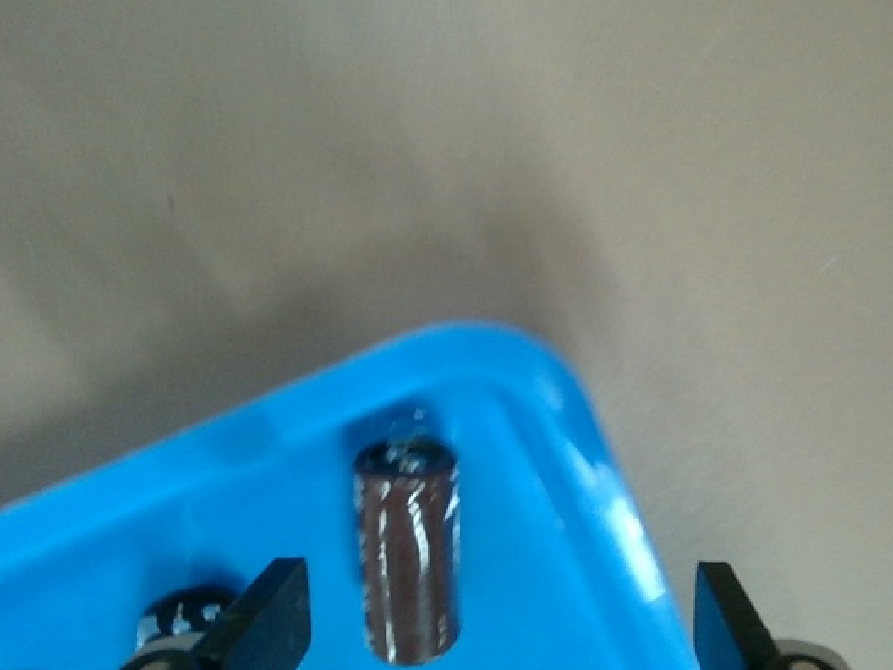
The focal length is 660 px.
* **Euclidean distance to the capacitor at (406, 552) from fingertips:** 0.027 m.
